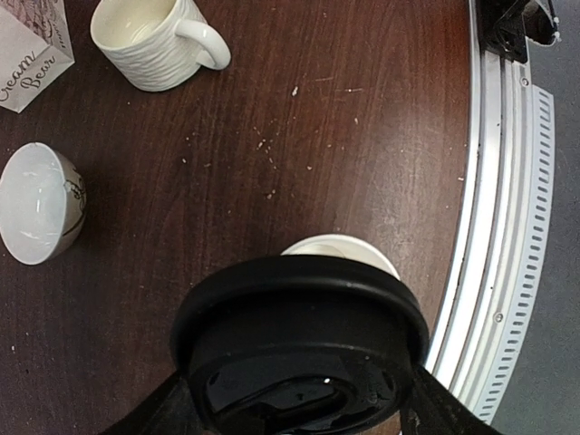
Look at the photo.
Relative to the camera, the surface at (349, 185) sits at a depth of 10.8 inches.
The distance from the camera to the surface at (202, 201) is 10.8 inches.
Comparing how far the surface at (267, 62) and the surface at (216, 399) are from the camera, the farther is the surface at (267, 62).
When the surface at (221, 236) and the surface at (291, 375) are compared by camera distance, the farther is the surface at (221, 236).
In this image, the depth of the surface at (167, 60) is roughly 8.8 inches.
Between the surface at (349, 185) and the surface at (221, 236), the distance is 5.0 inches.
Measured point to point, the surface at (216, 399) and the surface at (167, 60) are 10.3 inches apart.
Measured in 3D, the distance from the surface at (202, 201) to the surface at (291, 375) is 8.9 inches.
